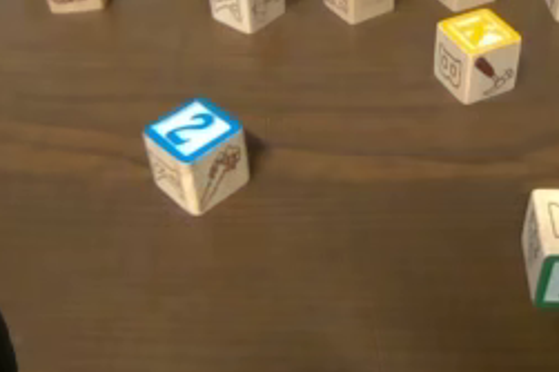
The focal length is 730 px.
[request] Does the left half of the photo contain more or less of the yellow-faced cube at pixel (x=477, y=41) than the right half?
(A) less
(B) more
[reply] (A) less
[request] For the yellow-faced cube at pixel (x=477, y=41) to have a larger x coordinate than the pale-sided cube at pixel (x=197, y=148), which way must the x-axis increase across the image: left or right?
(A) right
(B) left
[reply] (A) right
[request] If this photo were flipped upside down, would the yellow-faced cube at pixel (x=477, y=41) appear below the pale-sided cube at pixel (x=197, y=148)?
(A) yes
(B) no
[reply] (A) yes
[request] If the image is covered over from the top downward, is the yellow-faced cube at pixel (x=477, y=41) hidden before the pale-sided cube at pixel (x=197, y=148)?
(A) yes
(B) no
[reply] (A) yes
